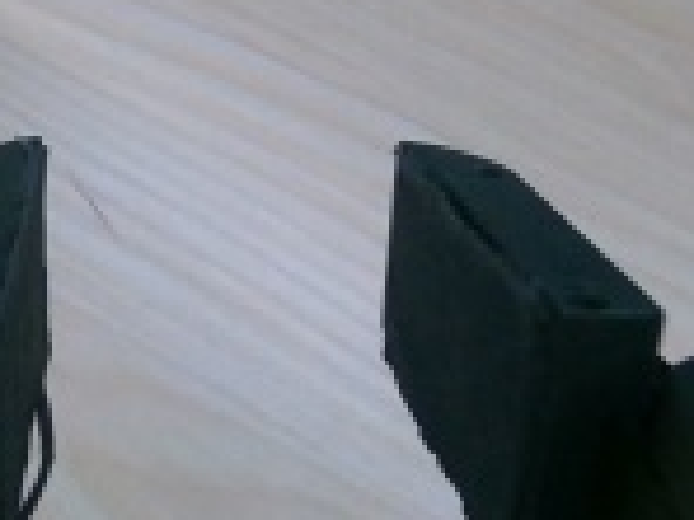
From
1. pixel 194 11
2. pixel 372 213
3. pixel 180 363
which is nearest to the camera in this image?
pixel 180 363

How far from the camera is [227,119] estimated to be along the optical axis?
274mm

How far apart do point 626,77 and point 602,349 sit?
0.776ft

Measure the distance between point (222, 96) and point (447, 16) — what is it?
7.2cm

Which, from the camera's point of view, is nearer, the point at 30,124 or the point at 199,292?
the point at 199,292

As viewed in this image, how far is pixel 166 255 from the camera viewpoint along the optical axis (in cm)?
25.0

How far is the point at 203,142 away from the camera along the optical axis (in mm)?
269

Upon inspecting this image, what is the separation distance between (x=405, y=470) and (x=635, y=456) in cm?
15.4

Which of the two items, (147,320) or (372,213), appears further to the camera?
(372,213)

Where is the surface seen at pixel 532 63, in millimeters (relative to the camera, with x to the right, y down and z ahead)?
(50, -56, 297)

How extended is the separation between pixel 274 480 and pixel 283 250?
5.7 cm

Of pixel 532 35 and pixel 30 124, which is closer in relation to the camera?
pixel 30 124

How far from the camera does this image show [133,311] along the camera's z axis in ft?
0.789

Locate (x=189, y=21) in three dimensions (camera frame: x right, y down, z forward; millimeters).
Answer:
(-46, -70, 292)

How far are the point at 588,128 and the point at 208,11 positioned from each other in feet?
0.359

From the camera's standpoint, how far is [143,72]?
0.916 ft

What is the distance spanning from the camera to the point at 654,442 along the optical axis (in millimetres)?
77

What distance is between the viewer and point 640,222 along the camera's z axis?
273mm

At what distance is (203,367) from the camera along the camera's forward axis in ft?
0.773

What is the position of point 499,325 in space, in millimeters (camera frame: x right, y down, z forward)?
(11, 5, 82)

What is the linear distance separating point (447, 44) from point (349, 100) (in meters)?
0.036

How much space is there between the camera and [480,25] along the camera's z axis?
0.993 feet

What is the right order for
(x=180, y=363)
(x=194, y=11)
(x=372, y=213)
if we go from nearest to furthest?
(x=180, y=363)
(x=372, y=213)
(x=194, y=11)
